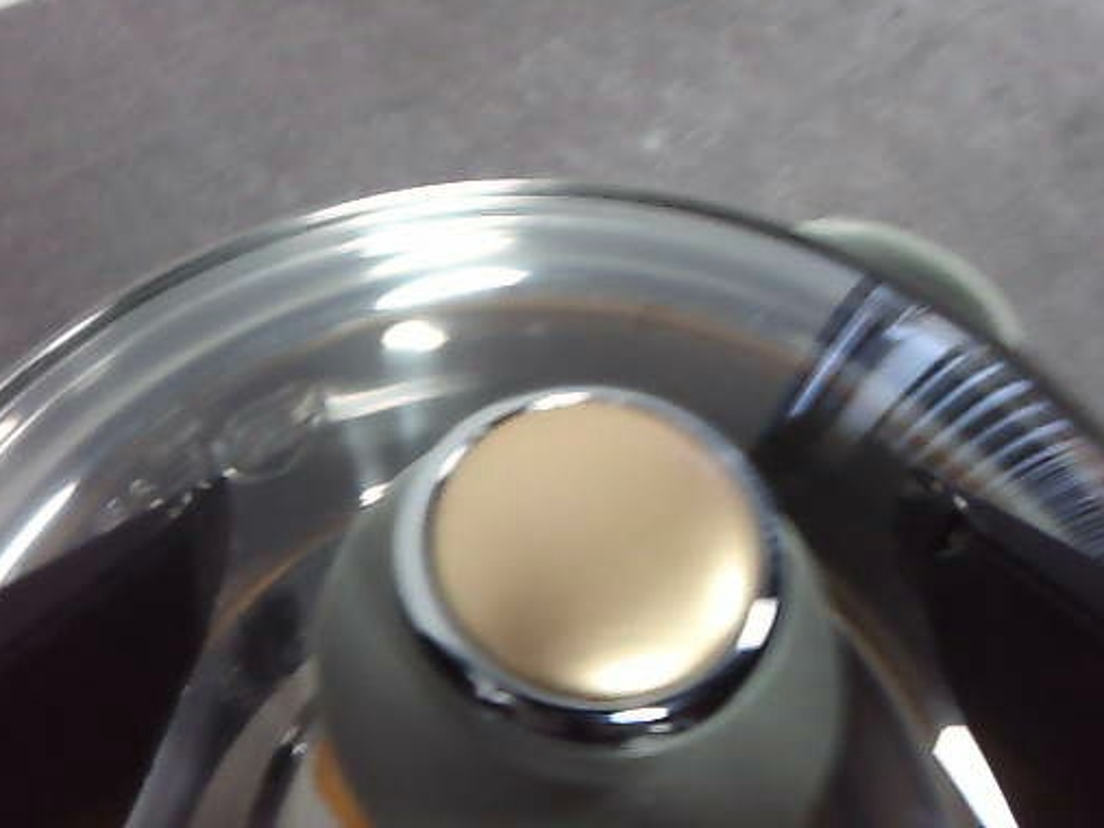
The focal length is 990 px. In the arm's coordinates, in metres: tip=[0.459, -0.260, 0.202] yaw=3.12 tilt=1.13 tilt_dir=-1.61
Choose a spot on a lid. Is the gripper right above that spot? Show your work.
Lid: at (399, 295)
Where the gripper would land: (566, 506)
Error right in the image ≈ -0.037 m
Error up in the image ≈ 0.084 m
Image right, in the arm's axes = (cos(yaw), sin(yaw)) = (cos(3.12), sin(3.12)) = (-1.000, 0.022)
Image up, in the arm's axes = (-sin(yaw), cos(yaw)) = (-0.022, -1.000)
Move = error right * image right + error up * image up = -0.037 * (-1.000, 0.022) + 0.084 * (-0.022, -1.000) = (0.035, -0.085) m
New position = tip + move = (0.459, -0.260) + (0.035, -0.085) = (0.494, -0.345) m
Distance to move = sqrt(0.035^2 + (-0.085)^2) = 0.092 m
Lined up (within 0.02 m)? 0.092 >= 0.02, so no
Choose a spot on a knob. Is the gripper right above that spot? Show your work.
Knob: at (591, 550)
Where the gripper would land: (566, 506)
Error right in the image ≈ 0.002 m
Error up in the image ≈ -0.012 m
Image right, in the arm's axes = (cos(yaw), sin(yaw)) = (cos(3.12), sin(3.12)) = (-1.000, 0.022)
Image up, in the arm's axes = (-sin(yaw), cos(yaw)) = (-0.022, -1.000)
Move = error right * image right + error up * image up = 0.002 * (-1.000, 0.022) + (-0.012) * (-0.022, -1.000) = (-0.002, 0.012) m
New position = tip + move = (0.459, -0.260) + (-0.002, 0.012) = (0.457, -0.248) m
Distance to move = sqrt((-0.002)^2 + 0.012^2) = 0.012 m
Lined up (within 0.02 m)? 0.012 < 0.02, so yes
